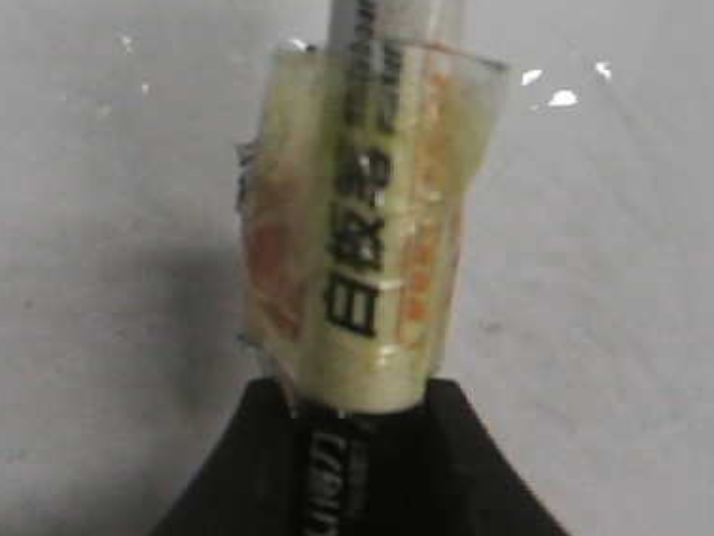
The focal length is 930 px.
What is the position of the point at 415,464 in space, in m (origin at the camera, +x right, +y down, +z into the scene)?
(0.006, 0.020, 0.099)

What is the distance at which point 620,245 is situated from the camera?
0.565ft

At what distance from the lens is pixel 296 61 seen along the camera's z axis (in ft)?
0.31

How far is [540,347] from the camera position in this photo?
17.1 centimetres

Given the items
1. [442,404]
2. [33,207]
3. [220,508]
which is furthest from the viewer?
[33,207]

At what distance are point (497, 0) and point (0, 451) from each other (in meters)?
0.10

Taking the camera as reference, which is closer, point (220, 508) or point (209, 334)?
point (220, 508)

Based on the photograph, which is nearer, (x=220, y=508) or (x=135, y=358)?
(x=220, y=508)

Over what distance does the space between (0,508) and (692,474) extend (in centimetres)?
12.8

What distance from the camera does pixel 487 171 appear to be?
0.16 meters

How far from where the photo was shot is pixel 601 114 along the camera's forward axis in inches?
6.39

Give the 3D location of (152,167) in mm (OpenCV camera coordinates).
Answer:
(-31, -15, 141)

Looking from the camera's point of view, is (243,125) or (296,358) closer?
(296,358)

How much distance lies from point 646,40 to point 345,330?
9.9cm

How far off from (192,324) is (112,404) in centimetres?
1.7

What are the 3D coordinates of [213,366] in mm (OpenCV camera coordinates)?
(-23, 16, 153)

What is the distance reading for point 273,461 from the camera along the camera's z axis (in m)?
0.09

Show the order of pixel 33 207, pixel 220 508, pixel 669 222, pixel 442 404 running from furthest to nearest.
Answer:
pixel 669 222
pixel 33 207
pixel 442 404
pixel 220 508

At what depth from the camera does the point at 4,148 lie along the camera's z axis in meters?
0.13

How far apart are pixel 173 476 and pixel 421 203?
0.08 metres

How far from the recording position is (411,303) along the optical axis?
0.298 ft

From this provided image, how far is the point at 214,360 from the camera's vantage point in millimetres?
153
